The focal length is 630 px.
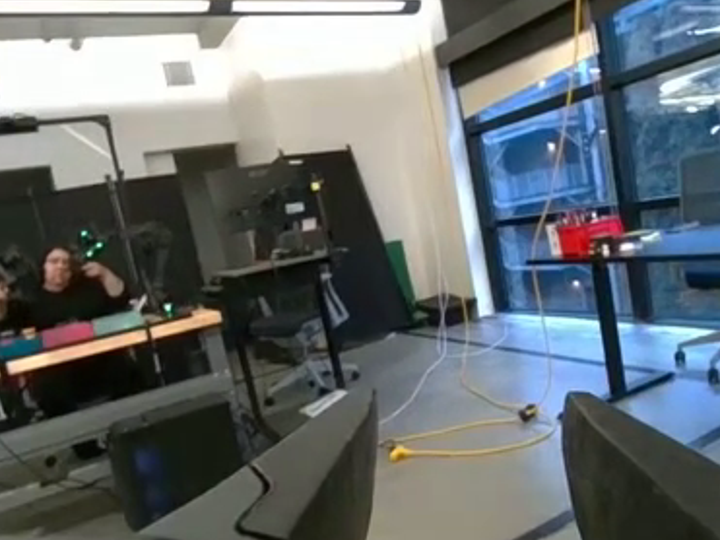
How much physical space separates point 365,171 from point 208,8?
1816 millimetres

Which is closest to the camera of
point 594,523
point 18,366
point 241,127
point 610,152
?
point 594,523

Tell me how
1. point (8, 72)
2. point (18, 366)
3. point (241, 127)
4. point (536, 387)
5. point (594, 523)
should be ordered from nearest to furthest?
point (594, 523)
point (18, 366)
point (536, 387)
point (8, 72)
point (241, 127)

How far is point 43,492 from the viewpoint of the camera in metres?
2.86

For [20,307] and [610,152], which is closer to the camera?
[20,307]

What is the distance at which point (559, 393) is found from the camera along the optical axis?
10.512ft

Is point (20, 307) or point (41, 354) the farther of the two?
point (20, 307)

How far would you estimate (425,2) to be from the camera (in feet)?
16.61

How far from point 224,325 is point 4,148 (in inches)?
61.78

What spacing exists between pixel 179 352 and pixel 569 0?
3.29 metres

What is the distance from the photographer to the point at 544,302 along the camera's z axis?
4.82 metres

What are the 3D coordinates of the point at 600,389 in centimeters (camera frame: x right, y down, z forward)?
(123.5, 61.2, 310.1)

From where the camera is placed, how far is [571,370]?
11.548 ft

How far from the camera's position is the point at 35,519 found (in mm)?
2904

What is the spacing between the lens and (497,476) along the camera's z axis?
244.1 centimetres

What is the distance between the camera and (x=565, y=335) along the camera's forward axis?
4.24 meters

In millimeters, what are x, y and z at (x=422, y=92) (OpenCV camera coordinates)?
(516, -1434, 5171)

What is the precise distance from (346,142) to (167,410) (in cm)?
308.8

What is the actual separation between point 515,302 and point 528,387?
1.82 m

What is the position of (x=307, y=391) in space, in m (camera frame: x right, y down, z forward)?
(-0.303, 0.722, 3.722)

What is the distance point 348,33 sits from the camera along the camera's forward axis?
16.743 ft

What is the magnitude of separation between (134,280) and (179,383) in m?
0.70

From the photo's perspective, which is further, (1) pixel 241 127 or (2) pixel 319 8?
(1) pixel 241 127
